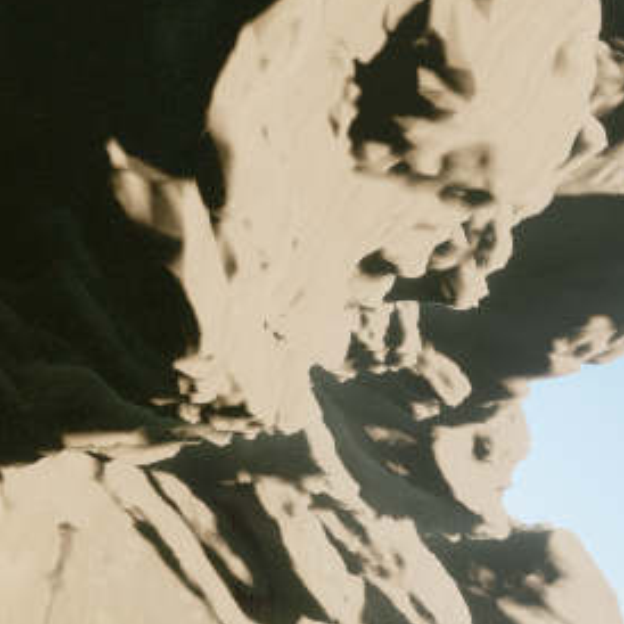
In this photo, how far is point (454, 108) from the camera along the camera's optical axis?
21.3 metres

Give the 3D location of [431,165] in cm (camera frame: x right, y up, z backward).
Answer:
(341, 441, -2247)

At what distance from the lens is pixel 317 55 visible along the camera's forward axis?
716 inches

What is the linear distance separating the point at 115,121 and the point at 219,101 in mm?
1549

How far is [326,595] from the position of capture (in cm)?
4386

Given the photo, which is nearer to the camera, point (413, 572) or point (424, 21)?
point (424, 21)

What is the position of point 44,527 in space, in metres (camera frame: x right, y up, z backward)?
(-12.82, -10.25, -33.41)

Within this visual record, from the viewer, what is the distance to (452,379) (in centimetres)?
5337

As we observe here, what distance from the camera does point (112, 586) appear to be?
115 feet

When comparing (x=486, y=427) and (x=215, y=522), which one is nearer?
(x=215, y=522)

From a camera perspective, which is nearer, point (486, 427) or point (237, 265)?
point (237, 265)

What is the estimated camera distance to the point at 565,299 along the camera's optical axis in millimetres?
52613

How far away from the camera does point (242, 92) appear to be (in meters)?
10.9

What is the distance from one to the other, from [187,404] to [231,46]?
680 centimetres

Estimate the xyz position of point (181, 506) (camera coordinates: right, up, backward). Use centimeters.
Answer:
(-820, -1191, -4426)

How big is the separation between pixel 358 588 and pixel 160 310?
50068mm

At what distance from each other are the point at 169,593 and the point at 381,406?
28.0 m

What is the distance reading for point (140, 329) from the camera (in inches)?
418

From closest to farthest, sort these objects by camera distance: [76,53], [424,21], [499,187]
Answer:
[76,53] → [424,21] → [499,187]

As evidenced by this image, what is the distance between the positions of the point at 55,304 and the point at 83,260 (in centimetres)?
225

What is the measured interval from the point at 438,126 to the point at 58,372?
12.8 meters

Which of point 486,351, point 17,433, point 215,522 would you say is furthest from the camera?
point 486,351

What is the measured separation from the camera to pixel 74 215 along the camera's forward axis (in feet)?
34.7
